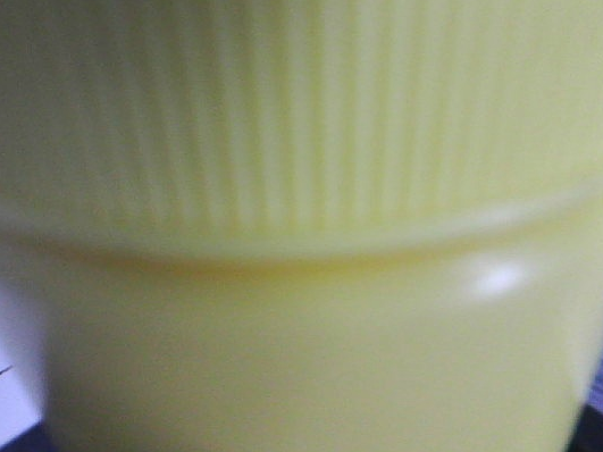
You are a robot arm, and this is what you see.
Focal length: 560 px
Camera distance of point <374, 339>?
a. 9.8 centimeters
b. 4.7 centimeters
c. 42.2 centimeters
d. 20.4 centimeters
a

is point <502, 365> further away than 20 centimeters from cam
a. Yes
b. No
b

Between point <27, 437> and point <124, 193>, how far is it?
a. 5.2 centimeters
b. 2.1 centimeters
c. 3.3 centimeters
a

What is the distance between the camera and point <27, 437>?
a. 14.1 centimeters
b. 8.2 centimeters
b

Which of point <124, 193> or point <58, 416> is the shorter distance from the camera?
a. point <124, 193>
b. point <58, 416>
b

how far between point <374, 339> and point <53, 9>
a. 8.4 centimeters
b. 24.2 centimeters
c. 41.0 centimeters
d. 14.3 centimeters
a

